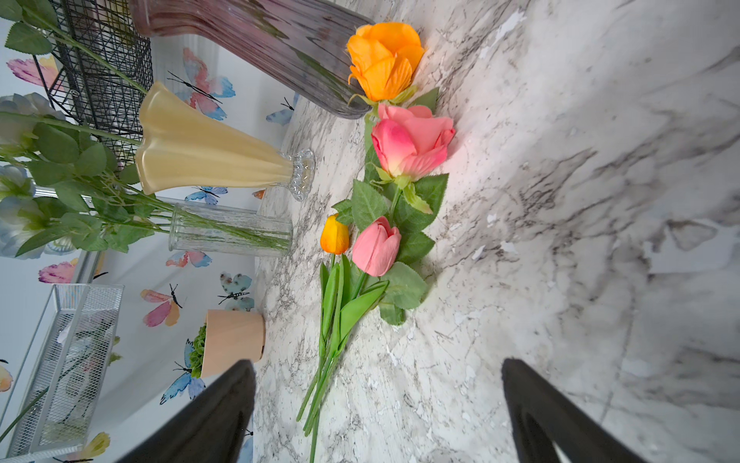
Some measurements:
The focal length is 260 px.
the pink tulip seen at (376, 245) grip opening (cm)	4.4
the pink tulip seen at (376, 245) z-depth (cm)	20.9
depth reading for the yellow vase seen at (191, 151) (cm)	34.4
